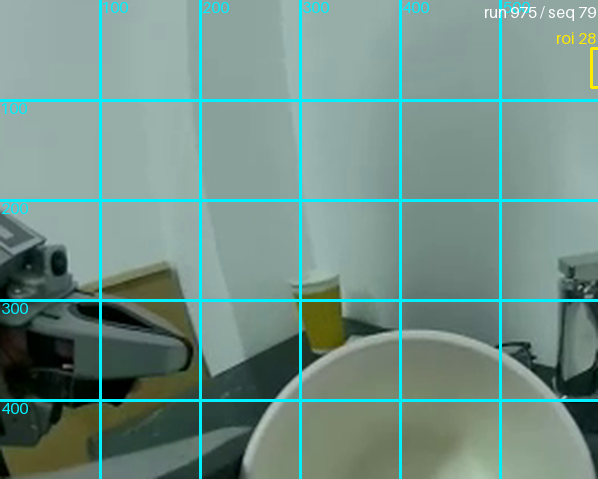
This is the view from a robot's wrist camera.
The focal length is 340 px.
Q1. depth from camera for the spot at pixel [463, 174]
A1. 420 millimeters.

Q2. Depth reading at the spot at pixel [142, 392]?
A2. 843 millimeters.

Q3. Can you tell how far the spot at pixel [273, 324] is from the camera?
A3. 683 millimeters.

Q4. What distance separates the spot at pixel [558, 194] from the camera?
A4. 319 millimeters.

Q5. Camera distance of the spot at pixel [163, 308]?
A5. 886 millimeters.

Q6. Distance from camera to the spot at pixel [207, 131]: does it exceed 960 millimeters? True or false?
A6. False.

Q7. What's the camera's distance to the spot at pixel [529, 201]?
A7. 351 millimeters.

